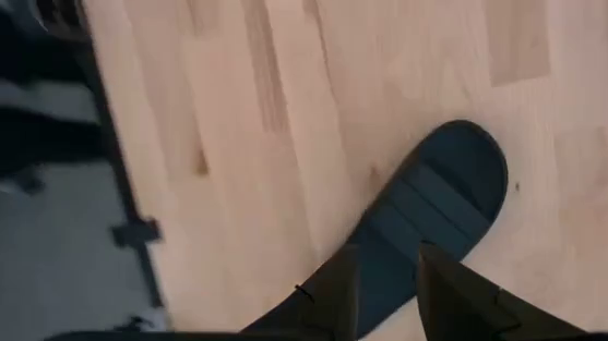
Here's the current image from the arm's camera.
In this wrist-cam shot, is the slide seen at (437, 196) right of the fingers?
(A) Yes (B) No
A
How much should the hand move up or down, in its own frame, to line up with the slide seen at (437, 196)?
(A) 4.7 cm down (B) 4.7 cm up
A
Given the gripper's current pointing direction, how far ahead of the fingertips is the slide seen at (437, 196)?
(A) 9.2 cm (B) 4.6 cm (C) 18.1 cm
C
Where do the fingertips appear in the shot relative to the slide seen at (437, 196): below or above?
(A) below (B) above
A
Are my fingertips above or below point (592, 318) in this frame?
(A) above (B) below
A
